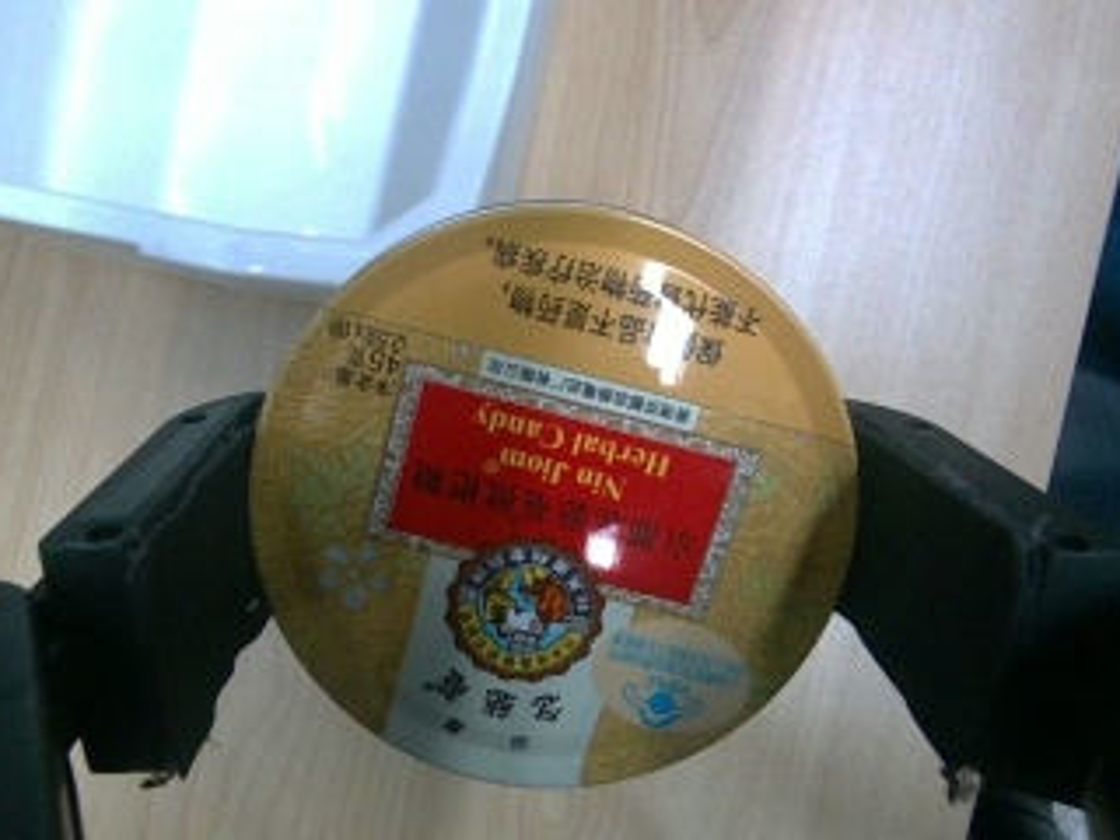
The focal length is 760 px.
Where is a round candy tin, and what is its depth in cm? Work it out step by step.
Position in the image: (551, 470)
Opposite edges: (253, 495), (852, 495)
Size in pixels = 852 - 253 = 599 px
Physical size ≈ 6.6 cm
Depth = focal length * physical size / size in pixels = 760 * 6.6 / 599 = 8.4 cm
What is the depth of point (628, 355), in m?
0.078
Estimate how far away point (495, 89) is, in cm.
24.4
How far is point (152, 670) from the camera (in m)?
0.066
